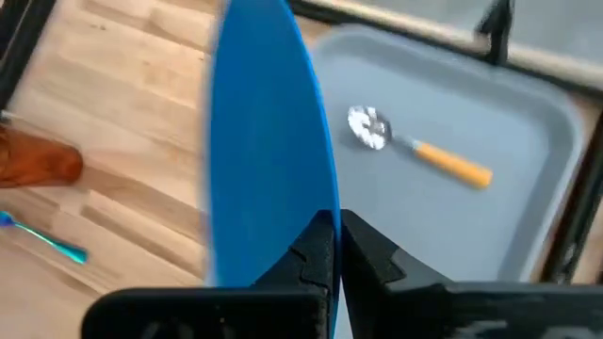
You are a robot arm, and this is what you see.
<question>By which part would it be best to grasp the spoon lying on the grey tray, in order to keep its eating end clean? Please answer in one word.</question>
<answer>Handle</answer>
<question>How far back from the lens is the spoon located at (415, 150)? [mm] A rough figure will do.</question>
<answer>401</answer>
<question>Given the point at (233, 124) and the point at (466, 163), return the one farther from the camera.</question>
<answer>point at (466, 163)</answer>
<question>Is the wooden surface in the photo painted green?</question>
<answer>No, it is light brown.</answer>
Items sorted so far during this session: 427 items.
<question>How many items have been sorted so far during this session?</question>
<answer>427 items</answer>
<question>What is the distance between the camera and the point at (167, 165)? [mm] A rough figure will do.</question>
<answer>465</answer>
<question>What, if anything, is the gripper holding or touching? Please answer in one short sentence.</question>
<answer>The gripper is holding a blue object with a curved edge.</answer>
